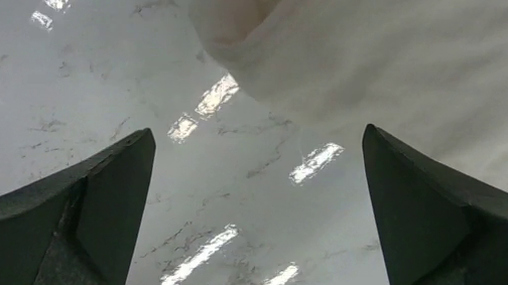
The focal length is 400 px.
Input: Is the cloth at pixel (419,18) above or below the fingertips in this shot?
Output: Above.
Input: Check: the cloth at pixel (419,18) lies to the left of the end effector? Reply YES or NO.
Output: NO.
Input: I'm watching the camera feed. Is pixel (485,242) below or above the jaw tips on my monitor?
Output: Below.
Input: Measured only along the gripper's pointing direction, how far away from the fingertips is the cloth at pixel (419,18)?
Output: 5.4 cm.
